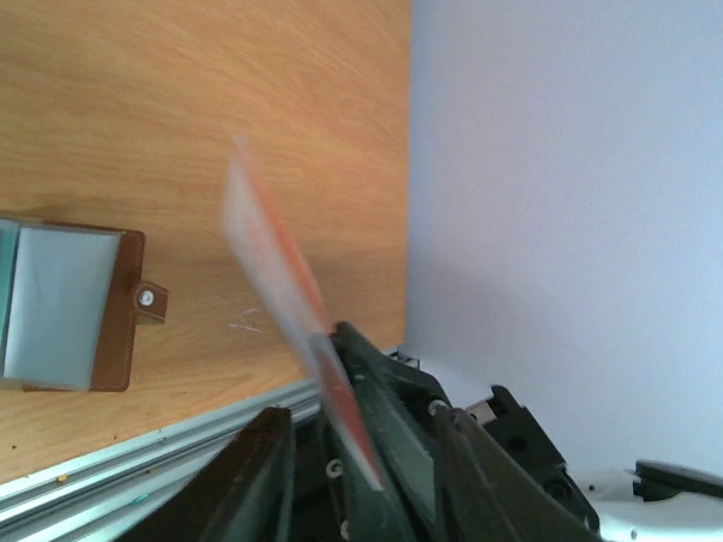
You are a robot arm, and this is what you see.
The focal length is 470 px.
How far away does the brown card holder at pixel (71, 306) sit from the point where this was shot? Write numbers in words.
twenty-seven centimetres
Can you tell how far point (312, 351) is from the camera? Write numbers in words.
twelve centimetres
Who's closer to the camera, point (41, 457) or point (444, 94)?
point (41, 457)
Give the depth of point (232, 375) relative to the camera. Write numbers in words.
forty-four centimetres
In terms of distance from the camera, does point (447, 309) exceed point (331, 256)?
yes
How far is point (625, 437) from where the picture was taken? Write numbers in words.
sixty-six centimetres
